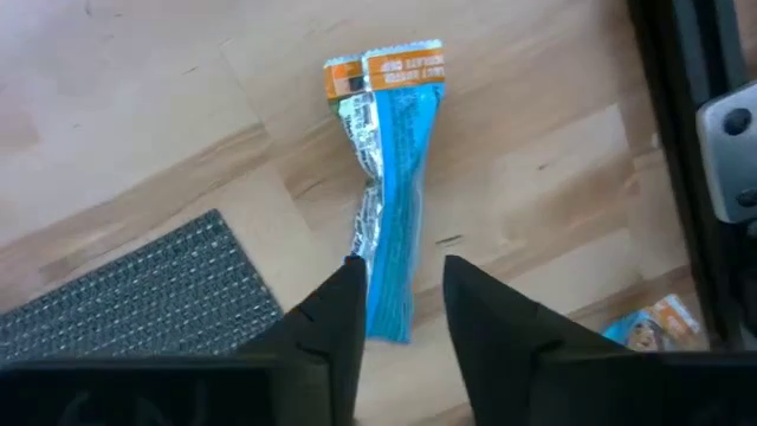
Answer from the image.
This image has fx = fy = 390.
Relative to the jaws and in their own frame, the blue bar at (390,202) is 0.2 inches left, 0.5 inches up and 1.2 inches forward.
